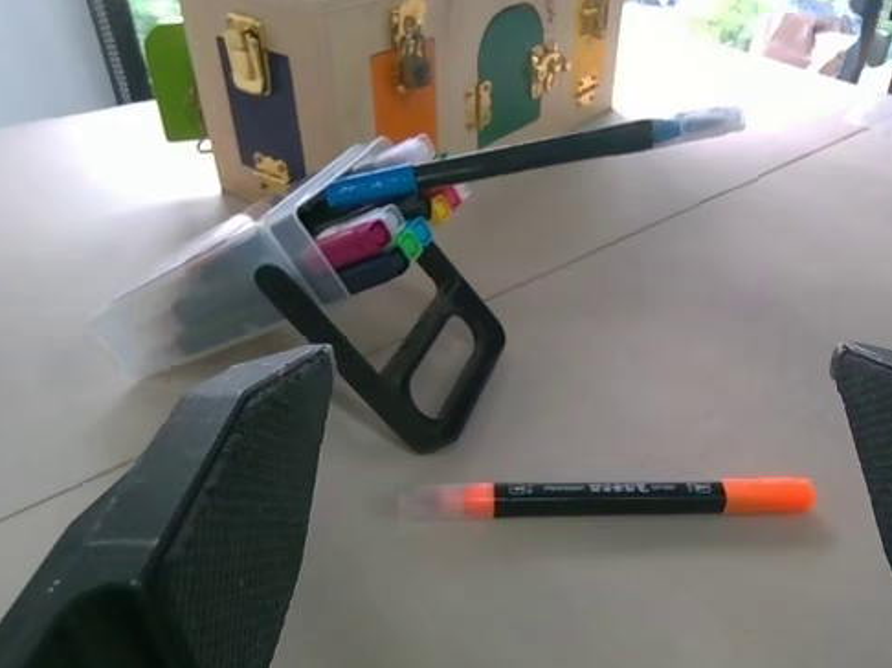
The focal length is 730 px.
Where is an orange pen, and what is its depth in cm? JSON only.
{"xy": [615, 494], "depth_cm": 24.6}
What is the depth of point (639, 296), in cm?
36.4
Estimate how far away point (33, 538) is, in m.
0.230
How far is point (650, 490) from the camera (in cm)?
24.7
